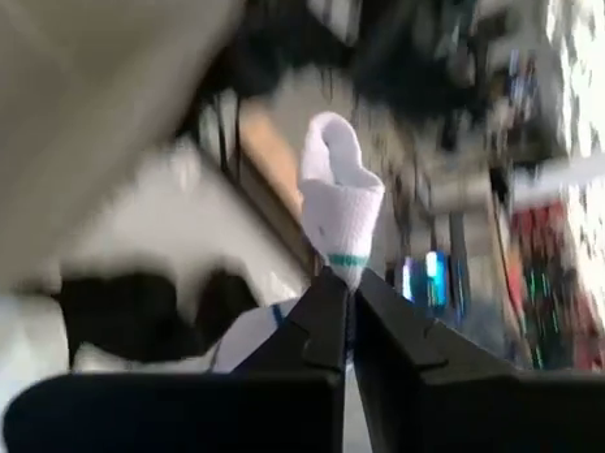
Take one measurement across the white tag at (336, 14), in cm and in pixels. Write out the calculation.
Physical size ≈ 2.8 cm
Edges: (314, 14), (359, 14)
Size in the image = 359 - 314 = 45 px
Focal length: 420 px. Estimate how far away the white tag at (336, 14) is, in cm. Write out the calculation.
Distance from the camera = focal length · physical size / size in the image = 420 · 2.8 / 45 = 26.1 cm
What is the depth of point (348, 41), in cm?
26.6
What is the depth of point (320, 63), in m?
0.275
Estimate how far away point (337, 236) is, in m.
0.099
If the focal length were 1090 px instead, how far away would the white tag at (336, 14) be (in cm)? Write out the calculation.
Distance from the camera = focal length · physical size / size in the image = 1090 · 2.8 / 45 = 67.8 cm
